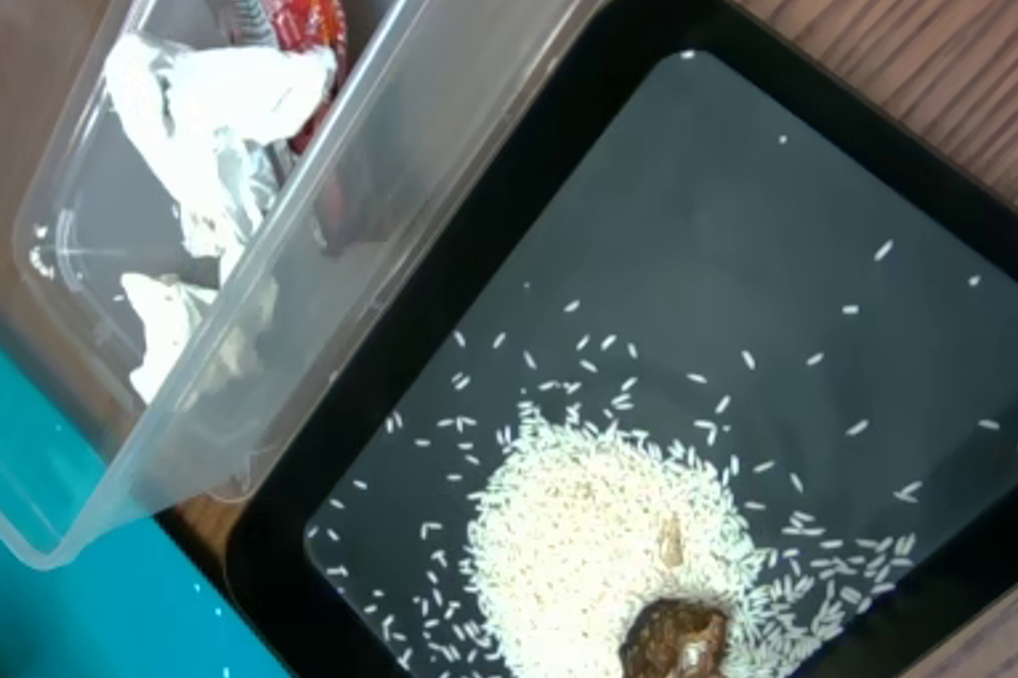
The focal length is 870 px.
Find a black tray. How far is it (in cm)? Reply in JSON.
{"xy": [1000, 293], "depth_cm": 24.3}
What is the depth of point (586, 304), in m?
0.301
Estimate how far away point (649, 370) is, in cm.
29.3
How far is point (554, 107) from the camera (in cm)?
28.3
